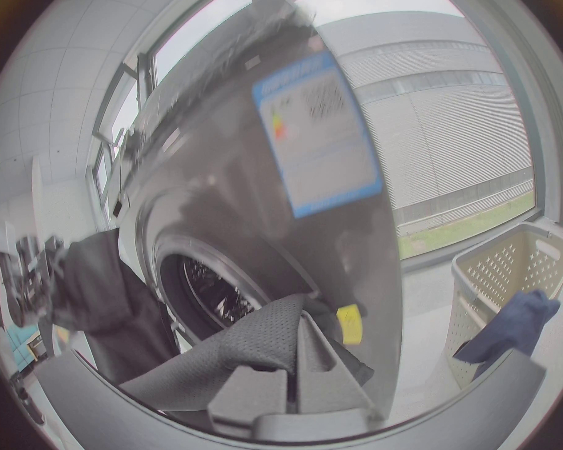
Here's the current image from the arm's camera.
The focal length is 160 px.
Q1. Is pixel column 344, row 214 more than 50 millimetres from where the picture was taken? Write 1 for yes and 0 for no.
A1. 1

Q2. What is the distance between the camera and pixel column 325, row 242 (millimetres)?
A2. 120 millimetres

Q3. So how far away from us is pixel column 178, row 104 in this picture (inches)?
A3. 4.8 inches

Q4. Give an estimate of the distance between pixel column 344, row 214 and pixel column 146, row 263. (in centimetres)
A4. 41.1 centimetres

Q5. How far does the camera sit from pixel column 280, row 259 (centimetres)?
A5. 14.4 centimetres

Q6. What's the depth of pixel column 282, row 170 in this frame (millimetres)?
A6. 116 millimetres

